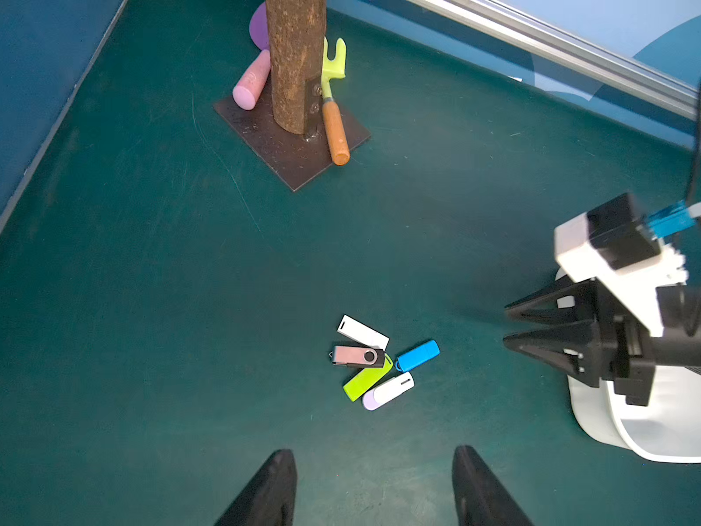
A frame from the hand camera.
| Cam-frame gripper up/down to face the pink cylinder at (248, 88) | up |
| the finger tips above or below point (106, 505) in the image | above |
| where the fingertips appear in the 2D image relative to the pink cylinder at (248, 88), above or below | below |
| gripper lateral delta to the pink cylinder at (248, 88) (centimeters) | left 15 |
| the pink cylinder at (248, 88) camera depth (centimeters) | 33 |
